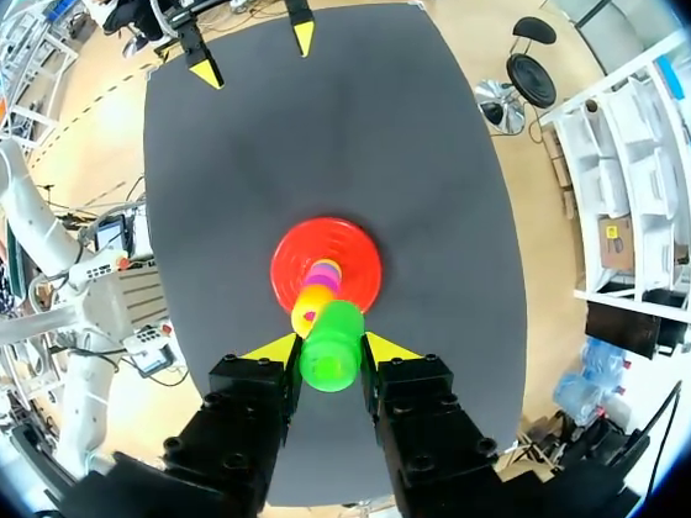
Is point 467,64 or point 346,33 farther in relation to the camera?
point 467,64

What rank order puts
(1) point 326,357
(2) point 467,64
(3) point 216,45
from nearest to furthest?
1. (1) point 326,357
2. (3) point 216,45
3. (2) point 467,64

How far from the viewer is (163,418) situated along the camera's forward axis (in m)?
1.138

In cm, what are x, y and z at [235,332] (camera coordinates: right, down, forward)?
(-19.0, 13.0, 41.2)

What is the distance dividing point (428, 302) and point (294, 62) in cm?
50.7

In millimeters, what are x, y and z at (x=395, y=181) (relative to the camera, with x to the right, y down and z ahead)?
(82, -125, 406)

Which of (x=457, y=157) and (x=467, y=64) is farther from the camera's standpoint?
(x=467, y=64)

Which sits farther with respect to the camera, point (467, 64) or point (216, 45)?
point (467, 64)

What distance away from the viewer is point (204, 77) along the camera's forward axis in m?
0.175

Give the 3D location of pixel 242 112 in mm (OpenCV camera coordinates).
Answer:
(-185, -260, 388)

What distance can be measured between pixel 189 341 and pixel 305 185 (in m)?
0.357

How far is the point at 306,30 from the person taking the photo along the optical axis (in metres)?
0.168

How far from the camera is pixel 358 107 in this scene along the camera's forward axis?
1.298 feet

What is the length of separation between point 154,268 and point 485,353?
0.867 meters

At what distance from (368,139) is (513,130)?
1.310 metres

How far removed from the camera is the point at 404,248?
41.4 cm

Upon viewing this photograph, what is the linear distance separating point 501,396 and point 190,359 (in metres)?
0.649

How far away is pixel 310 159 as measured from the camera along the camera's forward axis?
1.309 ft

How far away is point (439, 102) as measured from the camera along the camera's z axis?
1.310 feet

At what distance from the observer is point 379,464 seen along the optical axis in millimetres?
439

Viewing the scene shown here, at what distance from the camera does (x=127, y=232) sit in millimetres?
759

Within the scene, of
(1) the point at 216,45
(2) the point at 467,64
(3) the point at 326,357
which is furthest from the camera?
(2) the point at 467,64

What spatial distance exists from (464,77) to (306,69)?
320 millimetres
